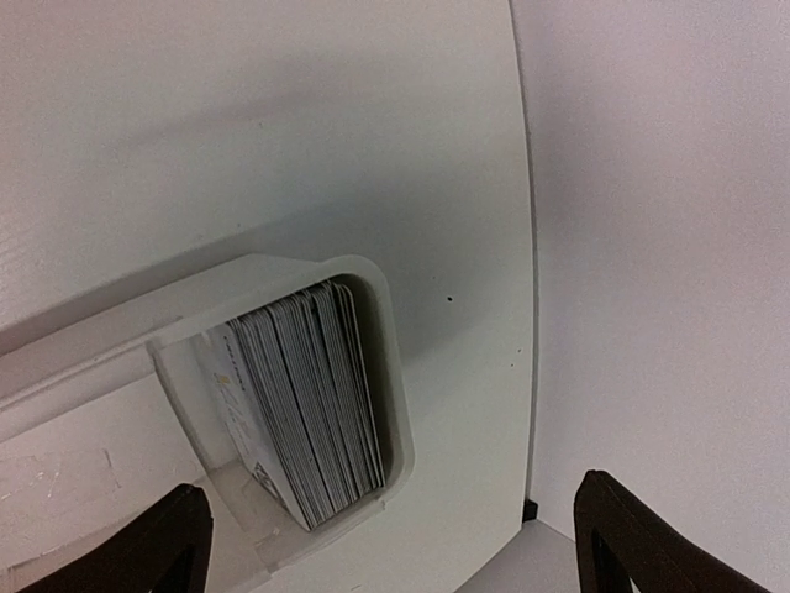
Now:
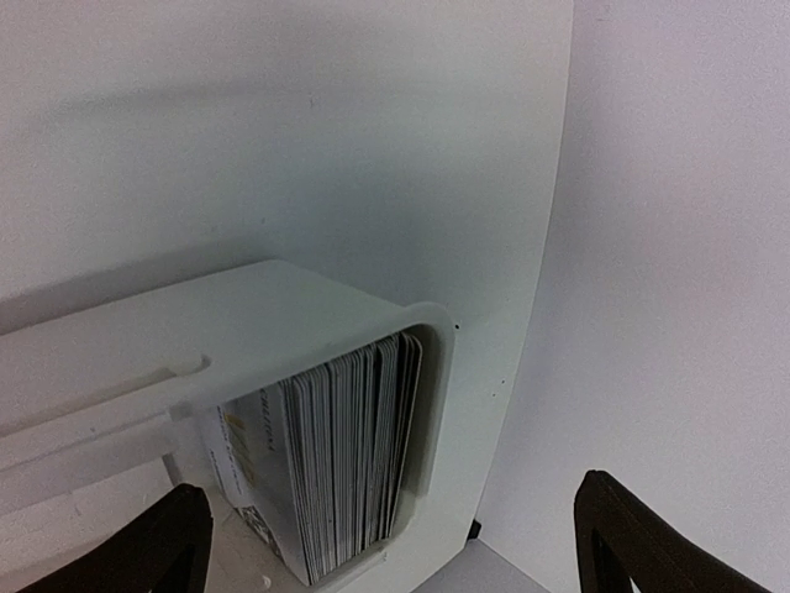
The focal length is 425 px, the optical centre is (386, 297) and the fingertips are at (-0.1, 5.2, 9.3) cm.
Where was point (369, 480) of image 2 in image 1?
[340, 420]
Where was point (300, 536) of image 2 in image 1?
[285, 475]
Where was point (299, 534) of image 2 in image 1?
[283, 472]
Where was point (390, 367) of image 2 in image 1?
[328, 313]
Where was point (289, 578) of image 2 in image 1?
[295, 527]
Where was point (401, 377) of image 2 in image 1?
[343, 322]
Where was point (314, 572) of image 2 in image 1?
[310, 516]
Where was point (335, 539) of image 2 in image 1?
[323, 481]
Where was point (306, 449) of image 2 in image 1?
[267, 385]
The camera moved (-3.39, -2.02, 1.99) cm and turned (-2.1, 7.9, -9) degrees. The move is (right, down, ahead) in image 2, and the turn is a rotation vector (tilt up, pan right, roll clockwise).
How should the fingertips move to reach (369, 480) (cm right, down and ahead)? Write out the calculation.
In image 1: (340, 420)
Lens distortion: small
With the camera's turn undone = (340, 420) rotated by (2.1, -7.9, 9) degrees = (262, 393)
Shift in x = 262 - 369 = -107 px
Pixels from centre = 262 - 386 = -124 px
Depth = (focal length * move right - pixels from centre * move ahead) / shift = (425 * (-3.39) - (-124) * 1.99) / (-107) = (-1440.75 - (-246.76)) / (-107) = -1193.99 / (-107) = 11.2 cm
Right of the camera ≈ -0.5 cm
Down from the camera ≈ 5.1 cm
Offset = (right, down, depth) - fingertips = (-0.5, 5.1, 11.2) - (-0.1, 5.2, 9.3) = (-0.4, -0.1, 1.9) cm
Between the fingers? no
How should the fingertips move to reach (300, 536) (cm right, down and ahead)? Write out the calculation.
In image 1: (285, 475)
Lens distortion: large, but it mostly cancels out here
With the camera's turn undone = (285, 475) rotated by (2.1, -7.9, 9) degrees = (196, 442)
Shift in x = 196 - 300 = -104 px
Pixels from centre = 196 - 386 = -190 px
Depth = (focal length * move right - pixels from centre * move ahead) / shift = (425 * (-3.39) - (-190) * 1.99) / (-104) = (-1440.75 - (-378.1)) / (-104) = -1062.65 / (-104) = 10.2 cm
Right of the camera ≈ -2.3 cm
Down from the camera ≈ 6.5 cm
Offset = (right, down, depth) - fingertips = (-2.3, 6.5, 10.2) - (-0.1, 5.2, 9.3) = (-2.2, 1.3, 0.9) cm
Between the fingers? maybe
